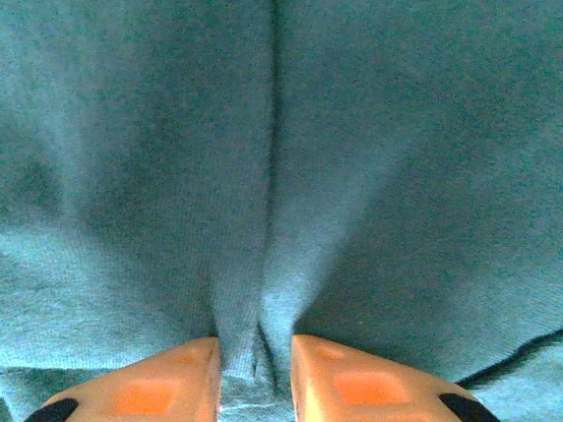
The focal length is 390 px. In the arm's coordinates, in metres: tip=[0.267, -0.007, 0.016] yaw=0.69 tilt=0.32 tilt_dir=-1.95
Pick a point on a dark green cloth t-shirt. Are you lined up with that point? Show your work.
Dark green cloth t-shirt: pixel (130, 119)
Where the gripper would land: (255, 353)
Offset right in the image ≈ -0.021 m
Offset up in the image ≈ 0.058 m
Image right, in the arm's axes = (cos(yaw), sin(yaw)) = (cos(0.69), sin(0.69)) = (0.771, 0.637)
Image up, in the arm's axes = (-sin(yaw), cos(yaw)) = (-0.637, 0.771)
Move = offset right · image right + offset up · image up = -0.021 · (0.771, 0.637) + 0.058 · (-0.637, 0.771) = (-0.053, 0.031) m
New position = tip + move = (0.267, -0.007) + (-0.053, 0.031) = (0.214, 0.024) m
Length of the move = √((-0.053)² + 0.031²) = 0.061 m
Lined up (within 0.02 m)? 0.061 ≥ 0.02, so no
